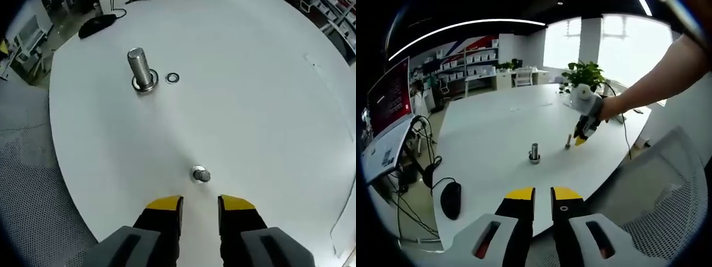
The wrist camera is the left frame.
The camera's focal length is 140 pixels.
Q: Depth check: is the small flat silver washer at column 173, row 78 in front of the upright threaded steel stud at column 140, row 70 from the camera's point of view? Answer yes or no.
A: No
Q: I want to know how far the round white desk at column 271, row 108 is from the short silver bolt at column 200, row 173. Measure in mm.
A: 147 millimetres
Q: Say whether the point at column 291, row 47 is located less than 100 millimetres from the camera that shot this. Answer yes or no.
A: No
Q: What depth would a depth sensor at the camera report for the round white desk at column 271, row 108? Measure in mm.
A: 178 millimetres
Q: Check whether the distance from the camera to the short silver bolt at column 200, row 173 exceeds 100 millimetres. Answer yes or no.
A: Yes
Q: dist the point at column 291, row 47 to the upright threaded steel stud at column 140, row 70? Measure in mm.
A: 366 millimetres
